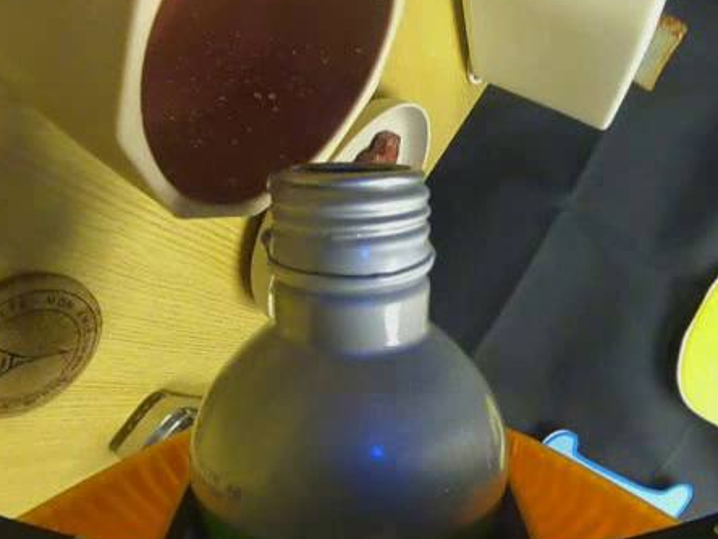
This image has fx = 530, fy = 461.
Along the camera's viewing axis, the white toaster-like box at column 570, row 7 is 32 cm out.
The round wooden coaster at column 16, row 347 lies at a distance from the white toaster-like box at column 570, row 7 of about 42 cm.
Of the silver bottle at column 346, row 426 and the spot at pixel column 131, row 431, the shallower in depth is the silver bottle at column 346, row 426.
